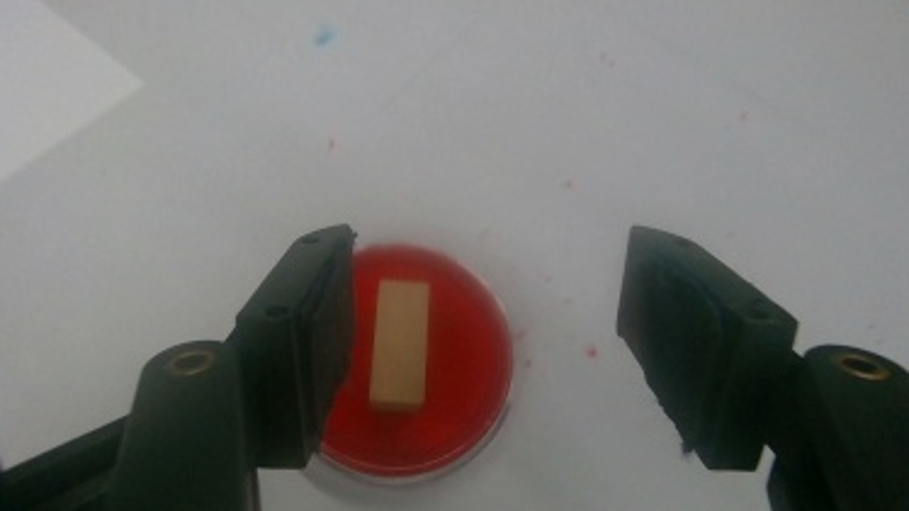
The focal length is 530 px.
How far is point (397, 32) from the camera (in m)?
0.25
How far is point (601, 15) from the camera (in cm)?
27.9
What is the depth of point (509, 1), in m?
0.27
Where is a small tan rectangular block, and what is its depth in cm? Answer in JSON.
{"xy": [394, 380], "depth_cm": 14.5}
